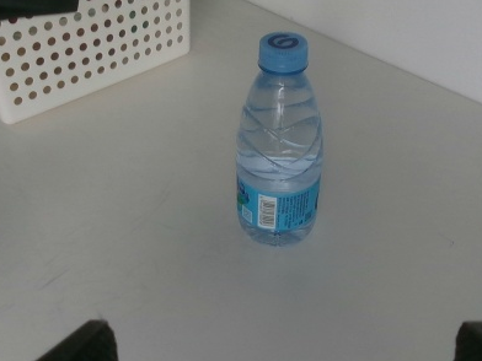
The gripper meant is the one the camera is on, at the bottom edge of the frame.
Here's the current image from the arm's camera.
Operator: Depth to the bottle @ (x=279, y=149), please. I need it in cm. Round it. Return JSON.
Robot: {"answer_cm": 39}
